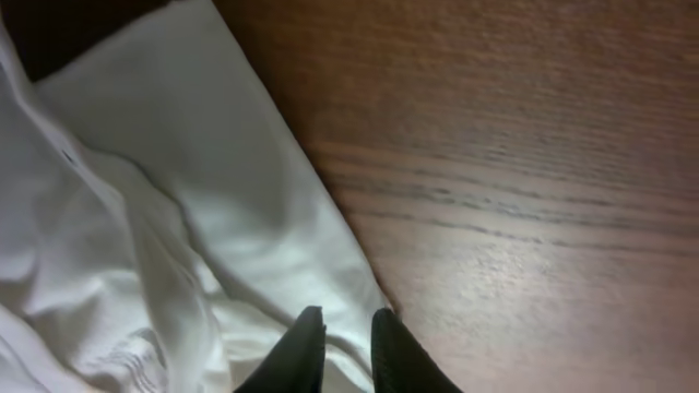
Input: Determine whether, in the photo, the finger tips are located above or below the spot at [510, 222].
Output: below
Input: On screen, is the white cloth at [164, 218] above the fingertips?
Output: yes
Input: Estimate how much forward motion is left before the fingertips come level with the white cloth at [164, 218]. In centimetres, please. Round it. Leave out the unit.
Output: 5
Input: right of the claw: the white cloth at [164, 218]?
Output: no
